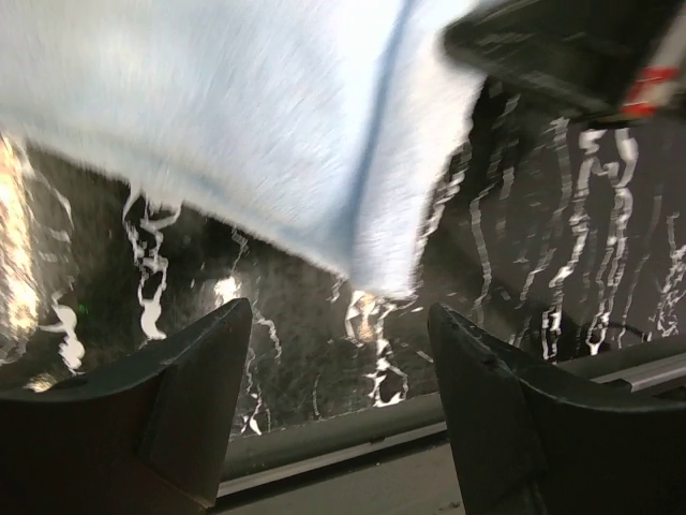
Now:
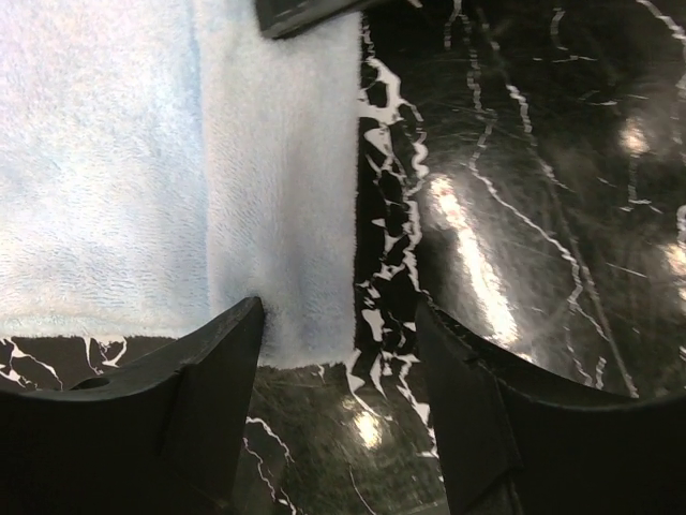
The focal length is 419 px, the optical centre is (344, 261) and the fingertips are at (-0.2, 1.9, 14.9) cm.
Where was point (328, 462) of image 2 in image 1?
[304, 370]
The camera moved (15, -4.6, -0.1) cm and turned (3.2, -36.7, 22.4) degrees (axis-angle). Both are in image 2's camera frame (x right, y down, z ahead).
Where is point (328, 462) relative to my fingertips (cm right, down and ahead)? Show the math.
Match in image 1: (304, 370)
Lens distortion: small
With the camera's turn undone = (304, 370) rotated by (-3.2, 36.7, -22.4) degrees = (658, 368)
Parallax in x = 658 - 328 = 330 px
Pixels from centre = 658 - 344 = 314 px
Depth = (focal length * move right - pixels from centre * move ahead) / parallax = (419 * 15 - 314 * (-0.1)) / 330 = (6285 - (-31.4)) / 330 = 6316.4 / 330 = 19.1 cm
Right of the camera = (x - centre x) * depth / focal length = (328 - 344) * 19.1 / 419 = -0.7 cm
Down from the camera = (y - centre y) * depth / focal length = (462 - 261) * 19.1 / 419 = 9.2 cm
From the fingertips = (right, down, depth) - fingertips = (-0.7, 9.2, 19.1) - (-0.2, 1.9, 14.9) = (-0.5, 7.3, 4.2) cm
Between the fingers? no
